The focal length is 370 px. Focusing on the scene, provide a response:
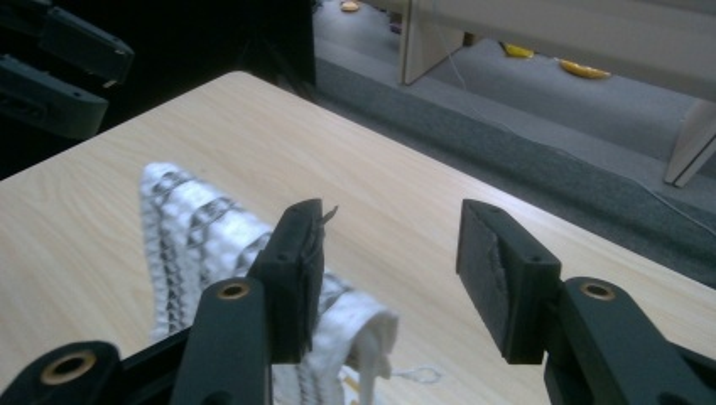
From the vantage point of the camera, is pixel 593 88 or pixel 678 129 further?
pixel 593 88

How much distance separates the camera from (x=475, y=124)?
1.582 metres

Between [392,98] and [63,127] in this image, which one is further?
[392,98]

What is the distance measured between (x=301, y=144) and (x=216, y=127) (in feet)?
0.446

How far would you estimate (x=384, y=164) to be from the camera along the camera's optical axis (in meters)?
0.487

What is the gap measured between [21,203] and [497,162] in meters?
1.367

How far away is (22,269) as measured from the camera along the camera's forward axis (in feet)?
1.251

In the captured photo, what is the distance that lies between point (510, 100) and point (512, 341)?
6.006 ft

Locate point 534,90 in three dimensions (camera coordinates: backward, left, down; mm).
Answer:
(-1759, -852, -540)

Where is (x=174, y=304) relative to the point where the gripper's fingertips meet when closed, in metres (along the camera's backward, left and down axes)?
(-0.114, 0.122, 0.057)

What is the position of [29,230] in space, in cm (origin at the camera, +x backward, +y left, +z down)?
(-41.7, 37.5, 3.2)

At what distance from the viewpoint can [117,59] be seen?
21.3cm

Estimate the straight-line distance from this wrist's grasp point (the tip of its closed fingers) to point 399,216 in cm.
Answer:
31.6

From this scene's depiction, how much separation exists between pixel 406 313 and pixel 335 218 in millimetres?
137

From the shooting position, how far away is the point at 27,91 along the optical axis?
0.155m

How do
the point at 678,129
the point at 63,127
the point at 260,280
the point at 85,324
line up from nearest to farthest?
the point at 260,280 < the point at 63,127 < the point at 85,324 < the point at 678,129

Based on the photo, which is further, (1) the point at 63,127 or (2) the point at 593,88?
(2) the point at 593,88

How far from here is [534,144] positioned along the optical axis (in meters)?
1.489

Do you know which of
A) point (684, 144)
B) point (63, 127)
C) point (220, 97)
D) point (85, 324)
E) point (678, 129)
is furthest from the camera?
point (678, 129)

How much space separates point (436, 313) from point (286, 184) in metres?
0.238

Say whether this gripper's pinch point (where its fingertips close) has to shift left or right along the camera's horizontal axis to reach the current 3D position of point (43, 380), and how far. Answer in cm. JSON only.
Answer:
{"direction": "left", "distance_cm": 5.0}

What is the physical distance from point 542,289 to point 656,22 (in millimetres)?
1454

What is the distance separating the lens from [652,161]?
1415 millimetres

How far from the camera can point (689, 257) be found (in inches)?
44.01

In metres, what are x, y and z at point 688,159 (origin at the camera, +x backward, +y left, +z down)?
(-1.256, -1.139, -0.148)

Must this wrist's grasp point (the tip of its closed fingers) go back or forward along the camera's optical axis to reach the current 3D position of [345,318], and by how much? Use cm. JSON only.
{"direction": "forward", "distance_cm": 2.2}

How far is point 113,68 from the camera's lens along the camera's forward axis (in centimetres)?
21.5
